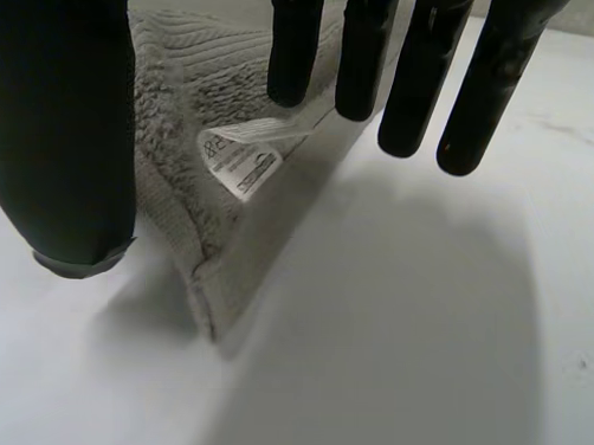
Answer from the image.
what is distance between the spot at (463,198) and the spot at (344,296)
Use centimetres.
around 8.4 cm
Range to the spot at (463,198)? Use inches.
around 7.7 in
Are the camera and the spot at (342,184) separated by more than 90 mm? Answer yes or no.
yes
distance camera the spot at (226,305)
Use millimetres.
around 130 mm
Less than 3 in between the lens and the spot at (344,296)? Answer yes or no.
no
